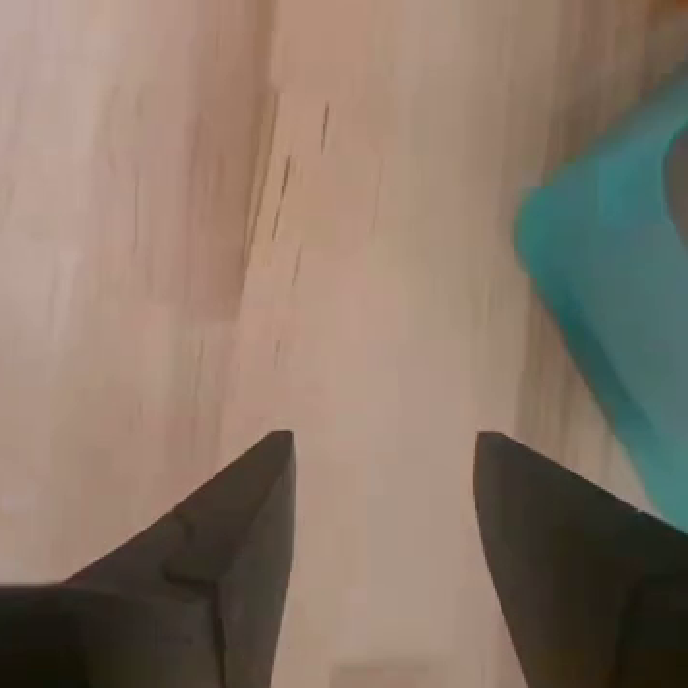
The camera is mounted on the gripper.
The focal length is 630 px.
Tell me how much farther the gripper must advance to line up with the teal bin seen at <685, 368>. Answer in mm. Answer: 100
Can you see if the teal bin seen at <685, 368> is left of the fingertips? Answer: no
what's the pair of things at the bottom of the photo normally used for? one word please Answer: grasping
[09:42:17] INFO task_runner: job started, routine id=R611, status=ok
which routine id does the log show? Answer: it's R611
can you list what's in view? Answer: wooden surface, teal object, two dark gripper fingers
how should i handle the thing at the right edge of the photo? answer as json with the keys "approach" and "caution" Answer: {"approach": "move right until more of it is in view, then take hold of an edge gently", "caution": "it's only partly visible, so go slowly and avoid knocking it"}
